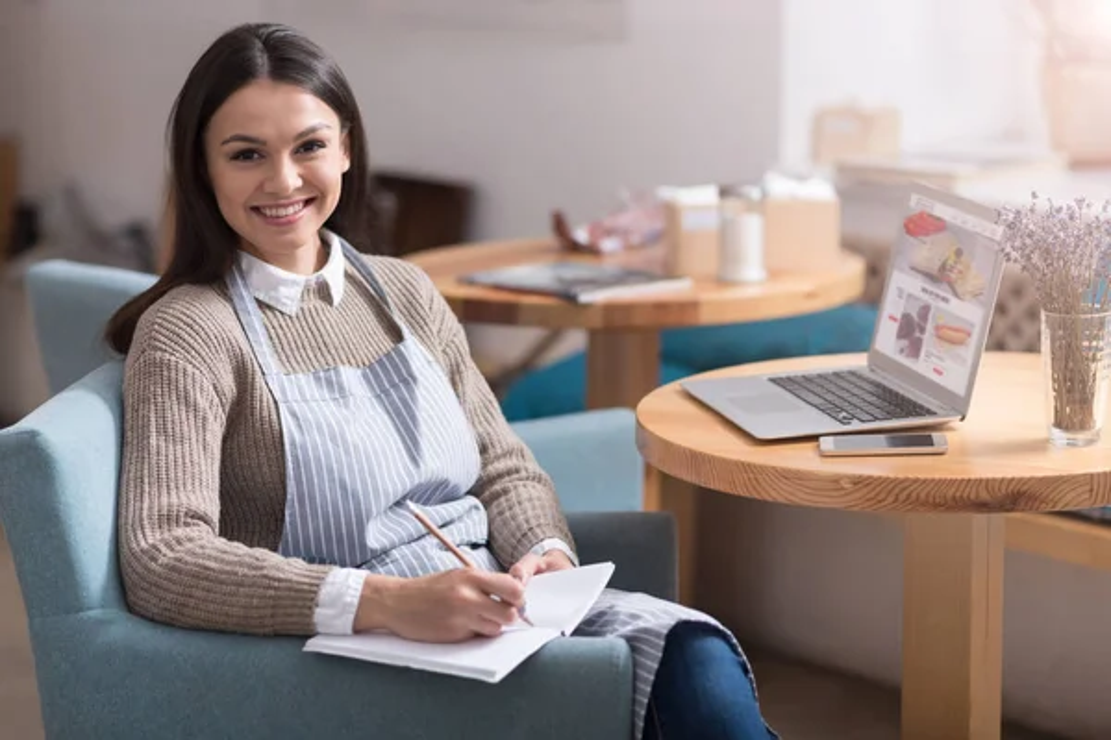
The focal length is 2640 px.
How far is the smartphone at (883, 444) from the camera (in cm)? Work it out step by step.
Edges: (818, 446), (948, 443)
Actual size across the view ≈ 14.6 cm
Size in the image = √((948 − 818)² + (446 − 443)²) = 130 px
Depth = focal length × actual size / size in the image = 2640 × 14.6 / 130 = 296.5 cm
